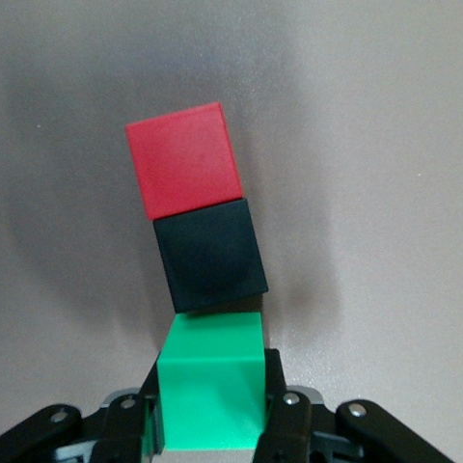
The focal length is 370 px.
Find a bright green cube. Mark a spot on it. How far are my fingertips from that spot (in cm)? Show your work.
Where the fingertips would meet: pixel (218, 368), depth ~ 16.4 cm
Bright green cube: pixel (212, 357), depth ~ 12.0 cm
Forward = object depth - fingertip depth = 12.0 - 16.4 = -4.4 cm
Right of the fingertips ~ 0.1 cm
Down from the fingertips ~ -2.0 cm
Distance = sqrt(forward**2 + right**2 + down**2) = sqrt((-4.4)**2 + 0.1**2 + (-2.0)**2) = 4.8 cm
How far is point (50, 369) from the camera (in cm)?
17.2
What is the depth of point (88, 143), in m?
0.169
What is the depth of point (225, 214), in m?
0.136
